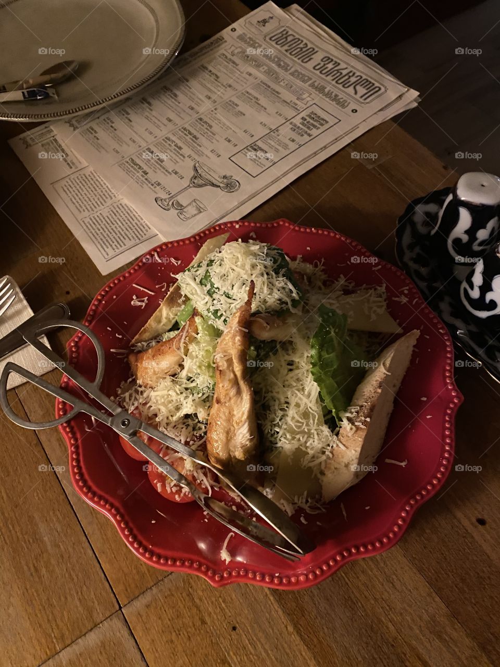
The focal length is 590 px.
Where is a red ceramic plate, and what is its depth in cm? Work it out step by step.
Location: (346, 514)
Edges: (66, 437), (452, 417)
Size in the image = √((452 − 66)² + (437 − 417)²) = 387 px
Physical size ≈ 26.8 cm
Depth = focal length × physical size ÷ size in the image = 590 × 26.8 ÷ 387 = 40.9 cm
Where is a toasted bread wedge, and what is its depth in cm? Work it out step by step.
Location: (368, 418)
Edges: (330, 499), (411, 331)
Size in the image = √((411 − 330)² + (499 − 331)²) = 187 px
Physical size ≈ 12.7 cm
Depth = focal length × physical size ÷ size in the image = 590 × 12.7 ÷ 187 = 40.1 cm
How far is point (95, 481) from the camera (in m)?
0.404
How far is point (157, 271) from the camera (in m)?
0.491
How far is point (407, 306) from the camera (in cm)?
45.3
